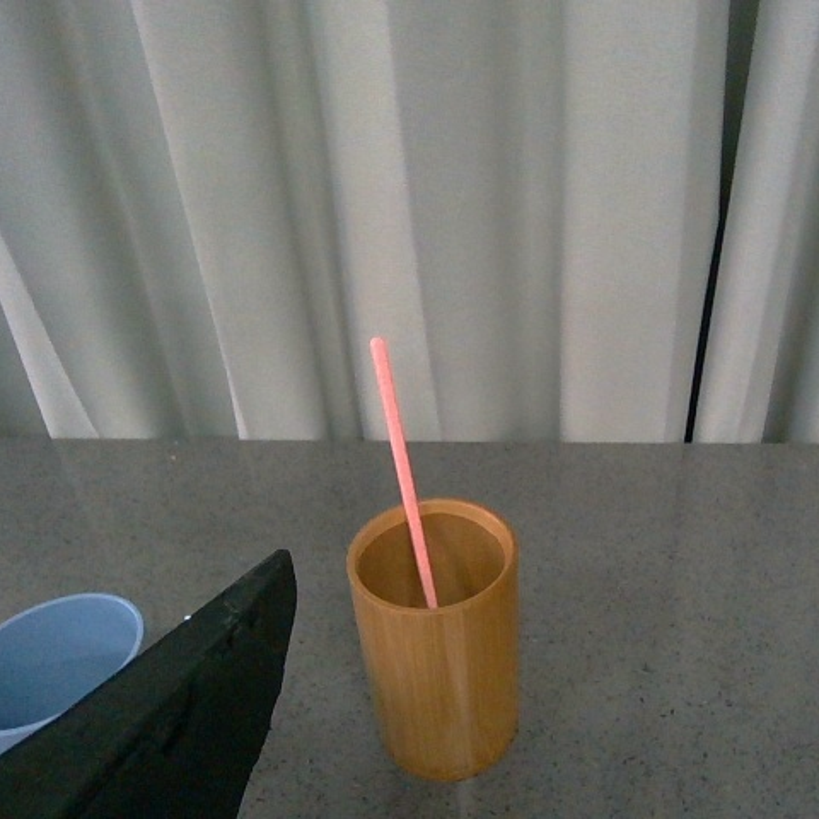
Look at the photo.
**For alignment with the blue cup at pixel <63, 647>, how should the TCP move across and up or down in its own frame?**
Depth aside, aligning with the blue cup at pixel <63, 647> needs a move of 228 millimeters to the left and 196 millimeters down.

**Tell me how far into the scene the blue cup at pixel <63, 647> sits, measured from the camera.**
The estimated depth of the blue cup at pixel <63, 647> from the camera is 334 millimeters.

